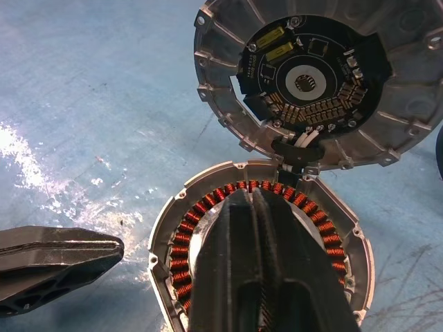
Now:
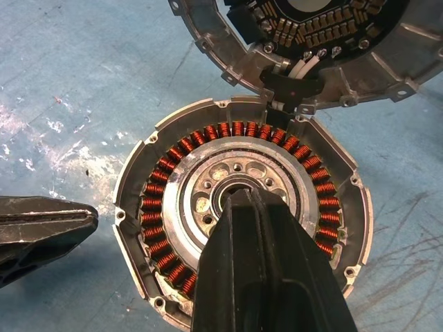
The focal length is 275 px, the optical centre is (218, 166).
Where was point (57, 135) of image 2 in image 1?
[97, 189]
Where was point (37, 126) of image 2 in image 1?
[80, 182]
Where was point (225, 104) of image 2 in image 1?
[242, 166]
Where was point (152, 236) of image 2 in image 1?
[180, 280]
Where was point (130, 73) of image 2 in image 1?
[161, 137]
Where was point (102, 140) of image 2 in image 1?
[136, 194]
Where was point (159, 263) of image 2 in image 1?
[185, 304]
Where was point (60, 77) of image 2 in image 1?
[102, 140]
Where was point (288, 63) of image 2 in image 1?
[294, 134]
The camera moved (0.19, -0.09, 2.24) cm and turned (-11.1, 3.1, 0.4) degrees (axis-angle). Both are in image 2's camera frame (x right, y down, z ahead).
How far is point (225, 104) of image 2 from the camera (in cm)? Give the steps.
Same point in image 1: (242, 166)
Lens distortion: small
Corrected for the turn = (242, 166) rotated by (11.1, -3.1, -0.4) degrees = (227, 112)
Disparity in y = 112 − 104 = 8 px, too small to triangulate
Depth by eye ≈ 12.2 cm
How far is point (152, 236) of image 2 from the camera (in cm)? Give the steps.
Same point in image 1: (180, 280)
Lens distortion: small
Corrected for the turn = (180, 280) rotated by (11.1, -3.1, -0.4) degrees = (168, 223)
Disparity in x = 168 − 152 = 16 px
Pixels from centre = 168 − 218 = -50 px
Depth = (focal length × move right − pixels from centre × move ahead) ÷ disparity = (275 × 0.19 − (-50) × 2.24) ÷ 16 = (52.25 − (-112)) ÷ 16 = 164.25 ÷ 16 = 10.3 cm
